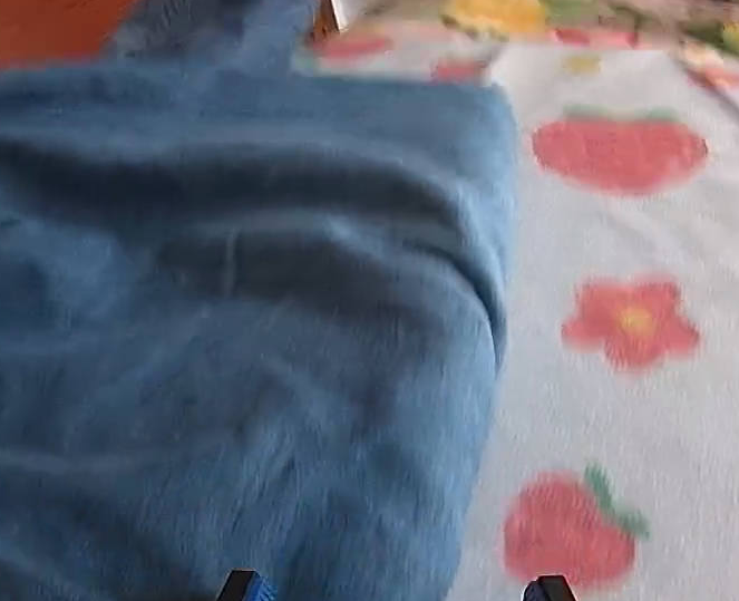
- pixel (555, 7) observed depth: 122cm.
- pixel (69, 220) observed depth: 25cm.
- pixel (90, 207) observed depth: 25cm.
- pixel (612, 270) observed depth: 26cm.
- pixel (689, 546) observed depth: 17cm.
